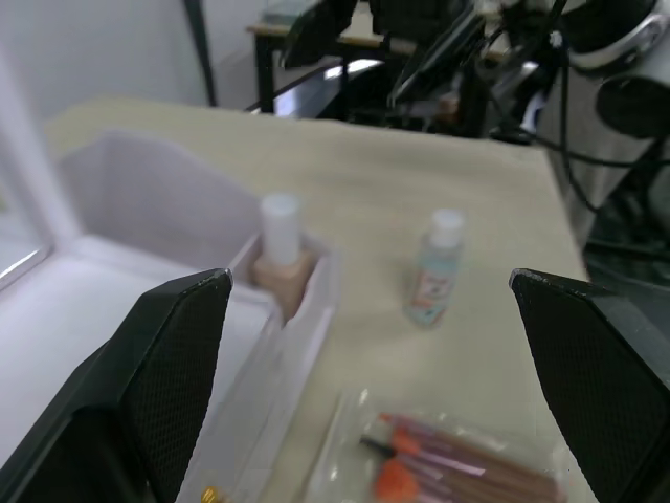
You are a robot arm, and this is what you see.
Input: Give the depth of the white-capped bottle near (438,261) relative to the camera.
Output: 304 millimetres
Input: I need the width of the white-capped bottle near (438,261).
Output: 30 millimetres
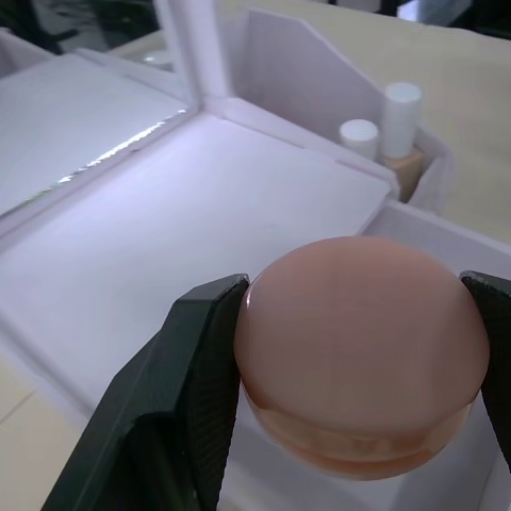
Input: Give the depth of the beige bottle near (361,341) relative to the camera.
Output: 85 millimetres
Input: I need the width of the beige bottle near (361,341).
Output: 50 millimetres
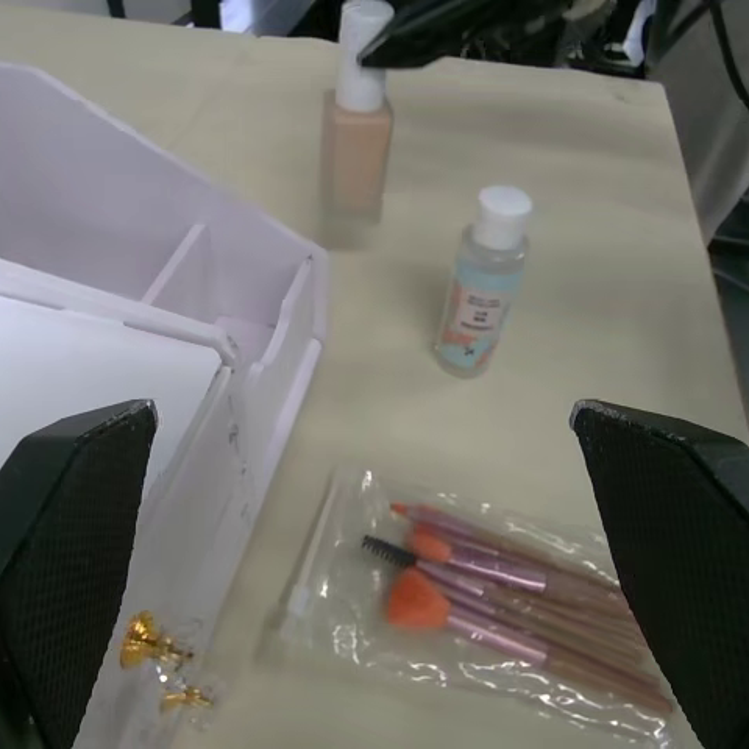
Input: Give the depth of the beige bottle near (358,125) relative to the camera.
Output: 321 millimetres
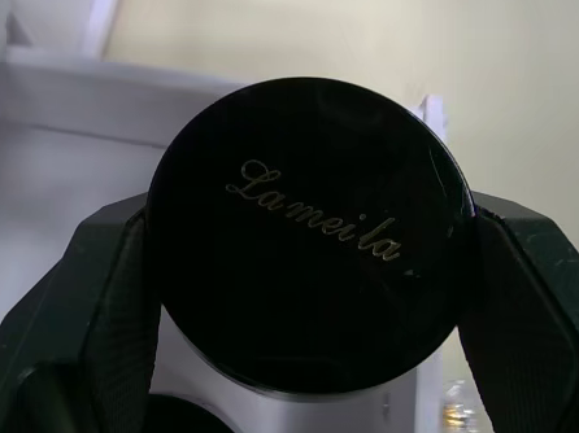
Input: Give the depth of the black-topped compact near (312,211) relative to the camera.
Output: 79 millimetres
